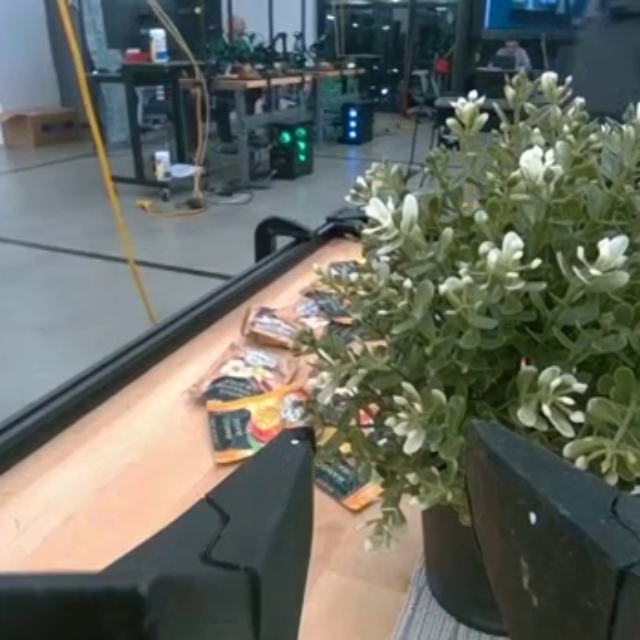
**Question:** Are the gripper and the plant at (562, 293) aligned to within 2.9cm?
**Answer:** no

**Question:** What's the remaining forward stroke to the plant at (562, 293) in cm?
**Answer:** 6.3cm along the approach axis.

